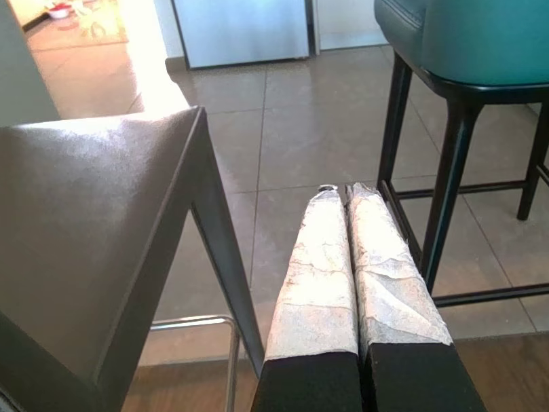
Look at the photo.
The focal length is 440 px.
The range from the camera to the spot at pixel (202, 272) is 1170 mm.
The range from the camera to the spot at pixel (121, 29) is 3172 mm.
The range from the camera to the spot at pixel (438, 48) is 580 mm.
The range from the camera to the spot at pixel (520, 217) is 1172 mm.
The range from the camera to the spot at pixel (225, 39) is 2299 mm.
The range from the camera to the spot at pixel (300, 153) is 1604 mm.
